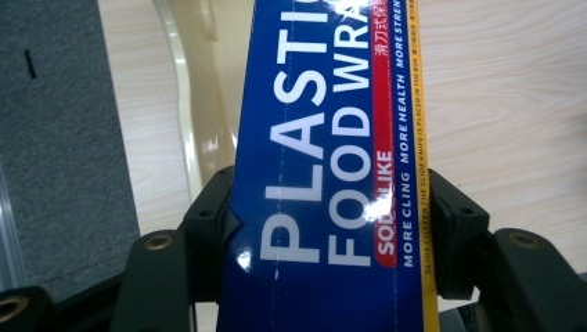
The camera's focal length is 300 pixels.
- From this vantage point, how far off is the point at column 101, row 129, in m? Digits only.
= 0.986
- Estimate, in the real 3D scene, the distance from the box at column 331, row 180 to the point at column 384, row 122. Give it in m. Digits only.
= 0.023
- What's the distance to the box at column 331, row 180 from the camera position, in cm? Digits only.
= 8.2
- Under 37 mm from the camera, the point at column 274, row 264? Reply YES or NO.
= NO
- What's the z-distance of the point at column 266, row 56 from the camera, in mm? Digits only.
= 93
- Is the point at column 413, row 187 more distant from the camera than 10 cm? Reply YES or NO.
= NO
